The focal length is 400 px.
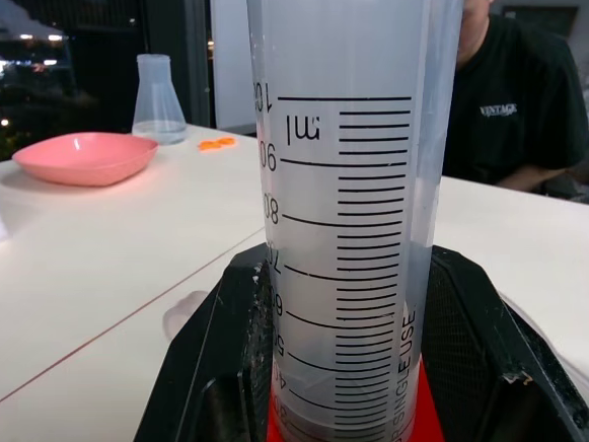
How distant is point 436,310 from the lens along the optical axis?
8.1cm

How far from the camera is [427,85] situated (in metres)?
0.064

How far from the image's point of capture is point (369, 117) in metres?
0.063

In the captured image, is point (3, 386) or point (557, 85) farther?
point (557, 85)

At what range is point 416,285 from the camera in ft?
0.250

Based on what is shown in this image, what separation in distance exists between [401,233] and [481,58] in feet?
3.092

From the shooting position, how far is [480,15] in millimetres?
760

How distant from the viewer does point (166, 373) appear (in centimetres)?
6.2

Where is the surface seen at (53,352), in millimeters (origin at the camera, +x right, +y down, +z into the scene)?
(-154, 84, 257)

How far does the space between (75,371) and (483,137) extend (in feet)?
3.018

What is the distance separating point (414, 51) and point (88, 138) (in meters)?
0.637

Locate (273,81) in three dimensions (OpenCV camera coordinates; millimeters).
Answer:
(-3, -23, 67)

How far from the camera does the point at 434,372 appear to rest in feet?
0.265

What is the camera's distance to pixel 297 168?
0.068 meters

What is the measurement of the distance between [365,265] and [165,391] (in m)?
0.038

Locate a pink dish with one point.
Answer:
(83, 156)

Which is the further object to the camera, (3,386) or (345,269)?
(3,386)

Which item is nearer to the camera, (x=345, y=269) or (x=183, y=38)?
(x=345, y=269)

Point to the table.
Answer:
(528, 242)
